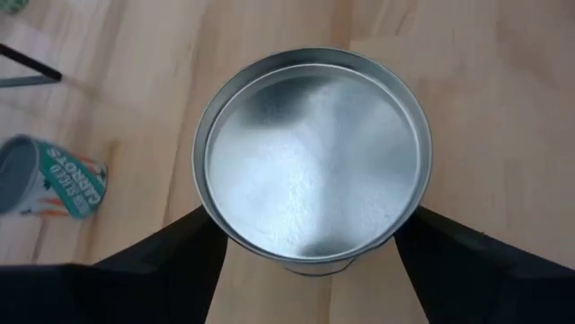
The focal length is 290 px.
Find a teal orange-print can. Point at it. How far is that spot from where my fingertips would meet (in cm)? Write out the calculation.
Where the fingertips would meet: at (316, 215), depth: about 11.0 cm
Teal orange-print can: at (52, 180), depth: about 22.2 cm
Ahead = object depth - fingertip depth = 22.2 - 11.0 = 11.2 cm
Right of the fingertips: about -19.3 cm
Down from the fingertips: about -0.7 cm
Total distance = sqrt(ahead^2 + right^2 + down^2) = sqrt(11.2^2 + (-19.3)^2 + (-0.7)^2) = 22.3 cm
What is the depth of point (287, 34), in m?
0.237
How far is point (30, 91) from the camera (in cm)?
33.6
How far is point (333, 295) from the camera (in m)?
0.178
